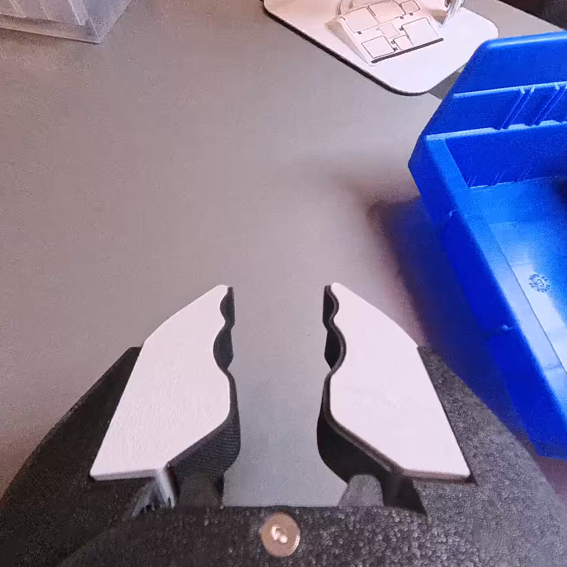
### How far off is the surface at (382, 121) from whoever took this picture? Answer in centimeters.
31.1

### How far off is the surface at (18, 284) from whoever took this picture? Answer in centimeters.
22.6

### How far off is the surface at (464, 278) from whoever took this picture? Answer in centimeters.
19.8

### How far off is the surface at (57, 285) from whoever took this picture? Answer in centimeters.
22.7

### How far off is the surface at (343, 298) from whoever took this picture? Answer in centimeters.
11.6

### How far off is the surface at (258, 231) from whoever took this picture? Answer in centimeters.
25.2

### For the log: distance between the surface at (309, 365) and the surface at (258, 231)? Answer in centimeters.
11.0

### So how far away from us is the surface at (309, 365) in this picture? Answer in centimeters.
20.5

